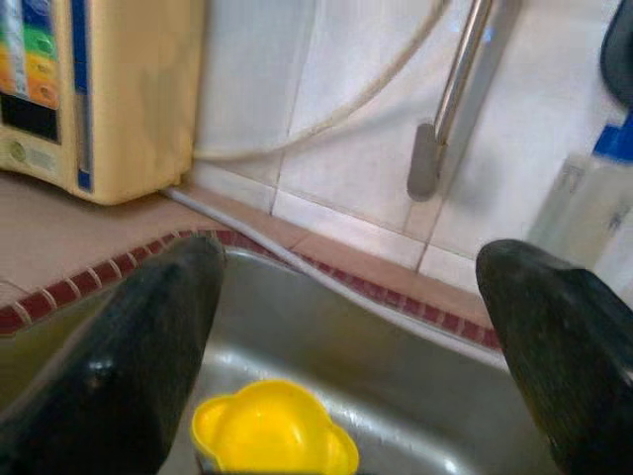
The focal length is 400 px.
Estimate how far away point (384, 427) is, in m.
0.403
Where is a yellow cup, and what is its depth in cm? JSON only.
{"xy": [271, 436], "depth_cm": 36.5}
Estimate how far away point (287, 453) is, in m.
0.359
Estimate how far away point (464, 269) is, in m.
0.431
